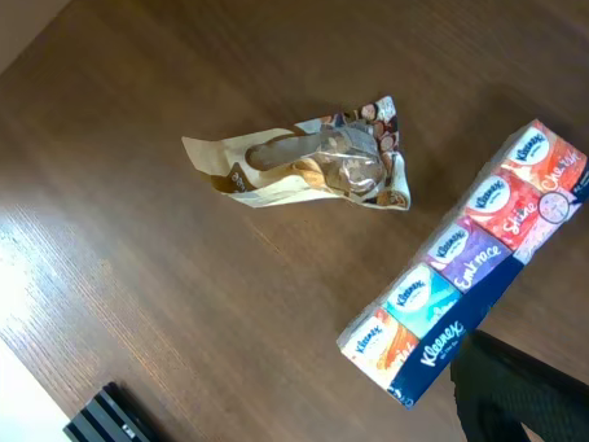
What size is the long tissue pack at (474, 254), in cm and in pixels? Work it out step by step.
Real size ≈ 26.3 cm
Opposite edges: (370, 378), (568, 144)
Size in pixels = √((568 − 370)² + (378 − 144)²) = 307 px
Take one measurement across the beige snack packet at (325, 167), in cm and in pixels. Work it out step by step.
Real size ≈ 17.5 cm
Opposite edges: (217, 189), (400, 152)
Size in pixels = √((400 − 217)² + (189 − 152)²) = 187 px
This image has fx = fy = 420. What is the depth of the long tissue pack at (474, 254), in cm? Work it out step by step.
Depth = focal length × real size ÷ size in pixels = 420 × 26.3 ÷ 307 = 36.0 cm
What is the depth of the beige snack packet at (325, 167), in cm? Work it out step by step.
Depth = focal length × real size ÷ size in pixels = 420 × 17.5 ÷ 187 = 39.3 cm
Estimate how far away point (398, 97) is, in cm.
44.0
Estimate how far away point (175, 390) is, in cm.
43.2
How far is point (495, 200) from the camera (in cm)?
35.8
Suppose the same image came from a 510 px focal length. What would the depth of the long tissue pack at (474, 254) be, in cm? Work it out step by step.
Depth = focal length × real size ÷ size in pixels = 510 × 26.3 ÷ 307 = 43.7 cm
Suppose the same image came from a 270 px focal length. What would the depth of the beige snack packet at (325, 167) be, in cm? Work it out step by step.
Depth = focal length × real size ÷ size in pixels = 270 × 17.5 ÷ 187 = 25.3 cm
